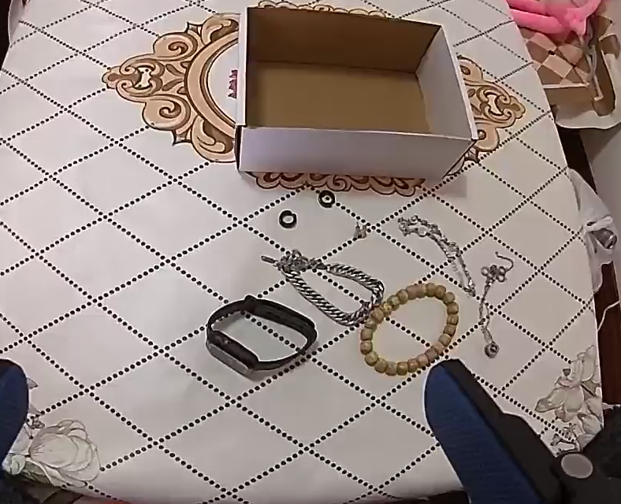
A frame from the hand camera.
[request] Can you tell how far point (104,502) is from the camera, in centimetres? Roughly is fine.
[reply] 30 centimetres
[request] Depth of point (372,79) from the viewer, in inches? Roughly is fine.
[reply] 17 inches
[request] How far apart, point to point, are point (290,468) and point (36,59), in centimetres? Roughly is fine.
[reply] 43 centimetres
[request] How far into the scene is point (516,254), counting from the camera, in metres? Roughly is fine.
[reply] 0.41 metres
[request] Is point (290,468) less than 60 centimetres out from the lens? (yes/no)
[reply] Yes
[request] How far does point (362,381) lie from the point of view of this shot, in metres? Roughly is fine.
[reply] 0.35 metres
